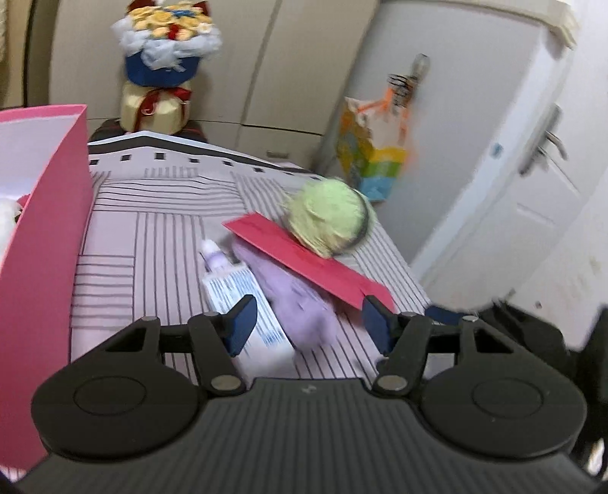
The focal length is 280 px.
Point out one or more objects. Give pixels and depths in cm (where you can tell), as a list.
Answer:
- red envelope (304, 262): 25.0 cm
- white tube (243, 293)
- green yarn ball (327, 222): 26.9 cm
- purple plush toy (300, 304): 22.6 cm
- pink box (42, 236)
- striped bench (160, 236): 26.2 cm

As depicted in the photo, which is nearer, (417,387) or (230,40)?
(417,387)

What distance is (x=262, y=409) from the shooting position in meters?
0.049

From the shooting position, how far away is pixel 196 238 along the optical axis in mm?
277

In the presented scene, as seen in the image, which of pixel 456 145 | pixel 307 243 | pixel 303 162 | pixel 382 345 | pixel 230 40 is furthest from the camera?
pixel 303 162

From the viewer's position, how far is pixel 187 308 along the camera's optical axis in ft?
0.715

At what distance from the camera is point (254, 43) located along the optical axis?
74.8cm

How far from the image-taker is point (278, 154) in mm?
1103

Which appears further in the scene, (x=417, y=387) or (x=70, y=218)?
(x=70, y=218)

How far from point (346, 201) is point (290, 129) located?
0.860 metres

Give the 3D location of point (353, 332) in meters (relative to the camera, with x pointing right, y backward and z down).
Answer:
(0.046, -0.262, 0.095)

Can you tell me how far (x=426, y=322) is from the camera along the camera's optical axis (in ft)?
0.321

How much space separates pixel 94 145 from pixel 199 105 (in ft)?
1.804

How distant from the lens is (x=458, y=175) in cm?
58.9

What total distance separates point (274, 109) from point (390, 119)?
0.446 meters

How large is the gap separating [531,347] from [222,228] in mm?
317

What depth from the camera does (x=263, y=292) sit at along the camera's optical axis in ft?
0.734

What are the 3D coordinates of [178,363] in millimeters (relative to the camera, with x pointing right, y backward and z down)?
(-96, -180, 96)
